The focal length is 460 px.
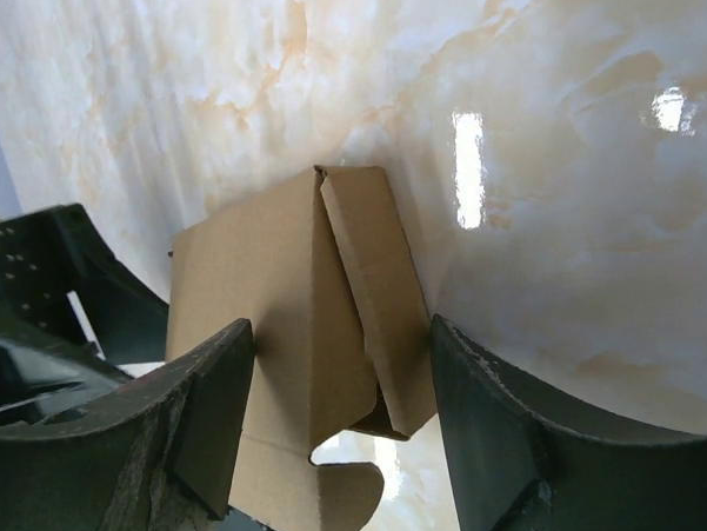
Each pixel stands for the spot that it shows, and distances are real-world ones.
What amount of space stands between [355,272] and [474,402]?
5.2 centimetres

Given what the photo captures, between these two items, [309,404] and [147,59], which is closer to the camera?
[309,404]

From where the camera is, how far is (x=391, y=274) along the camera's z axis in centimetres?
14.4

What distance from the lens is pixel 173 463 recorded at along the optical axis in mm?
79

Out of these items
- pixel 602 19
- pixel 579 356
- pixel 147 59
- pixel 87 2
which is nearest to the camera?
pixel 602 19

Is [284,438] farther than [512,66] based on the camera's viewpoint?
Yes

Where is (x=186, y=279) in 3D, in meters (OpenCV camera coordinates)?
(-0.076, 0.006, 0.210)

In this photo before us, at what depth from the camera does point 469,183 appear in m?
0.130

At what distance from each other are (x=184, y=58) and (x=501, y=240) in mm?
180

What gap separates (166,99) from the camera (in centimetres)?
24.6

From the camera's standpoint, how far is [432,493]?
0.180 metres

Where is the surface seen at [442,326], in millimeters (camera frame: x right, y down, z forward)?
(26, 18, 135)

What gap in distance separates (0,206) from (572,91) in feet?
2.676

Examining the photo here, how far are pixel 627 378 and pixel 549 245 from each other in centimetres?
3.8

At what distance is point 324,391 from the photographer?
13.1 centimetres

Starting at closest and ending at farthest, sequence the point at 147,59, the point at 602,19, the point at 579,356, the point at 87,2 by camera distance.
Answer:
1. the point at 602,19
2. the point at 579,356
3. the point at 147,59
4. the point at 87,2

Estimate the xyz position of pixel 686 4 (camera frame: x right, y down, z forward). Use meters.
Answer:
(0.063, -0.049, 0.086)

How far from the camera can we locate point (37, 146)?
484 millimetres

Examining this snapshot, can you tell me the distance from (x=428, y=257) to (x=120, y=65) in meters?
0.240

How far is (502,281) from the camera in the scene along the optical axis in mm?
131

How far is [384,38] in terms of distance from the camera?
13.6 centimetres

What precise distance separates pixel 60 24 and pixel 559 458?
0.413 meters

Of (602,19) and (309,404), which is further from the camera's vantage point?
(309,404)
